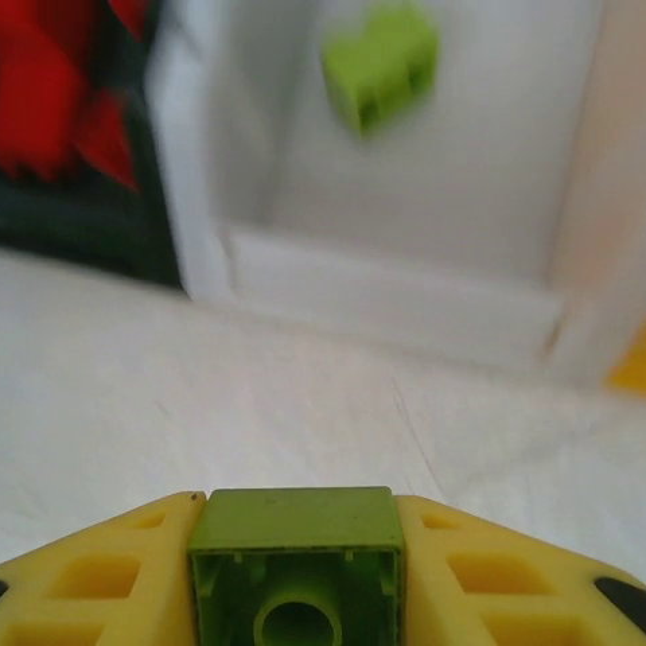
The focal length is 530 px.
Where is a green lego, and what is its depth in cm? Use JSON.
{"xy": [299, 565], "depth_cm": 7.7}
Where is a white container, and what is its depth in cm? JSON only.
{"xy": [478, 234], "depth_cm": 18.0}
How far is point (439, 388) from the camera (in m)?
0.181
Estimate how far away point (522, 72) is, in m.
0.181
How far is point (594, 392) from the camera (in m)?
0.172
